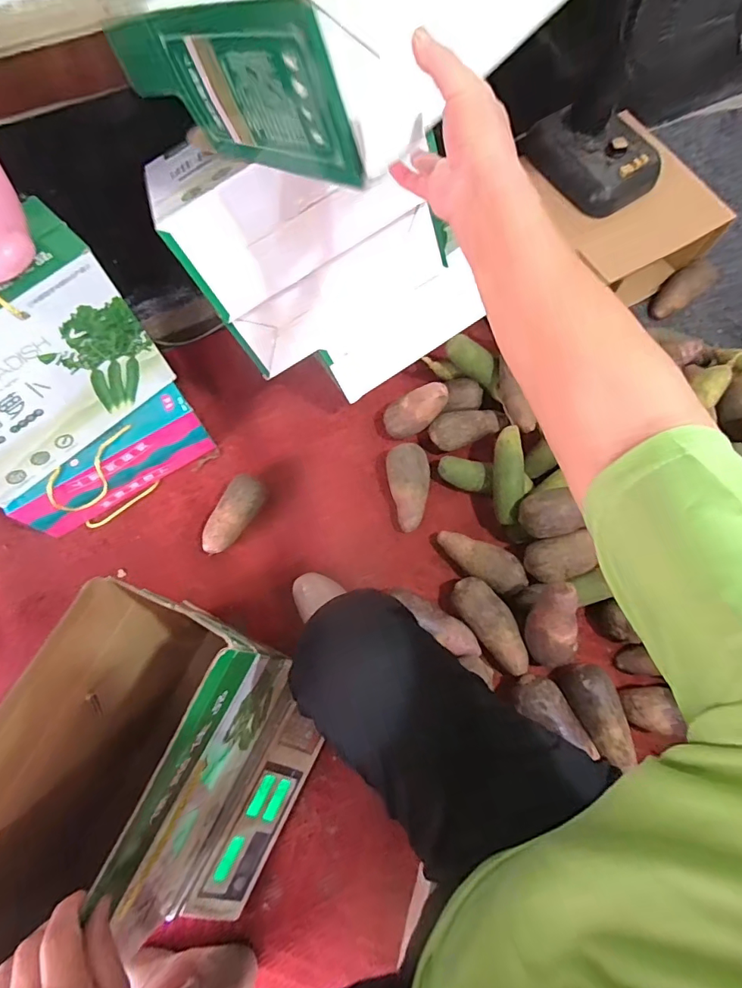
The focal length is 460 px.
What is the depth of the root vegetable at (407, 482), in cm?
84.3
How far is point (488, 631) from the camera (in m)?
0.737
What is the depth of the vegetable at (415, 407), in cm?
89.4
